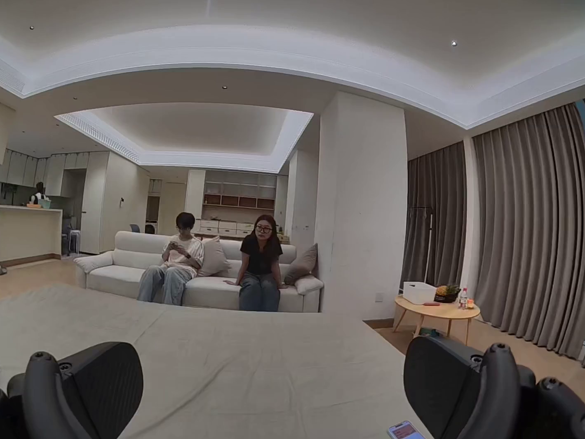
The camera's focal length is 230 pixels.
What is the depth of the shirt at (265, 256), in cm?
214.7
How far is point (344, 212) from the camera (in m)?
2.048
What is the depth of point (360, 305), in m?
2.098
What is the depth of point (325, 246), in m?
2.235
